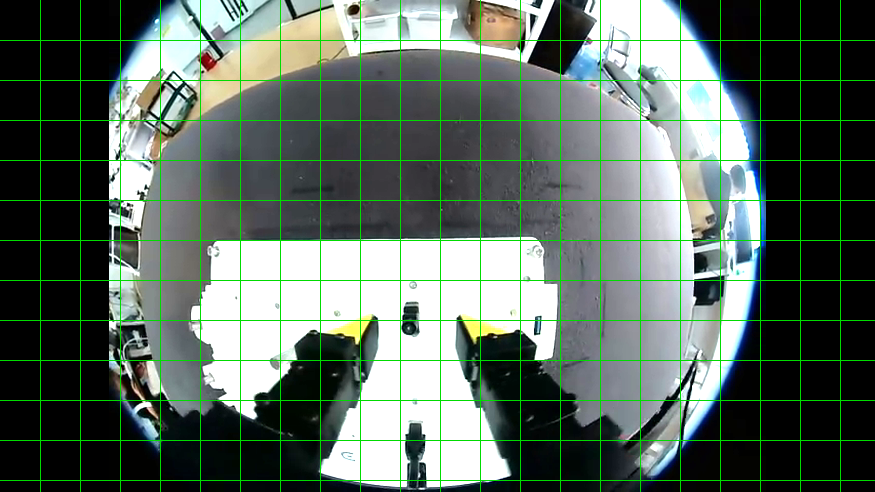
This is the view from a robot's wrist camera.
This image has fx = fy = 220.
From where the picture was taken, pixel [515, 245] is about 5.6 inches away.
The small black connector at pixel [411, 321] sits 3.6 inches from the camera.
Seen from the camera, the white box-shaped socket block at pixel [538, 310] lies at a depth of 4.6 inches.
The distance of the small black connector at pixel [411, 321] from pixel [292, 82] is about 11.3 inches.
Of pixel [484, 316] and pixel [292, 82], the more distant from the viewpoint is pixel [292, 82].
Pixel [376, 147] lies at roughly 6.3 inches from the camera.
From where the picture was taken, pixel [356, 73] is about 6.8 inches away.
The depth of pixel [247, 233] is 5.8 inches.
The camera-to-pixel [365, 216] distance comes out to 6.0 inches.
